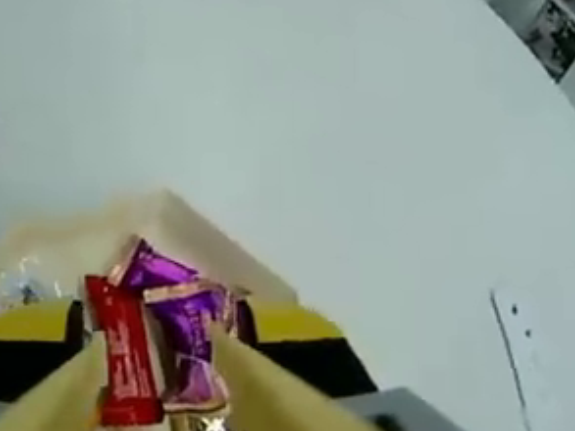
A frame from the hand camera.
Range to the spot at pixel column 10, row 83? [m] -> 0.295 metres
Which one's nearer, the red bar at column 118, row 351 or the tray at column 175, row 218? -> the red bar
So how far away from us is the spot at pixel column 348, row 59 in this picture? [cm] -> 49.5 centimetres
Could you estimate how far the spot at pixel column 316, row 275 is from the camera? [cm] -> 32.2 centimetres
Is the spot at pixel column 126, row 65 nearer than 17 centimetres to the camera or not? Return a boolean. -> false
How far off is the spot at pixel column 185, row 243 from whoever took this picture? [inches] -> 11.0 inches
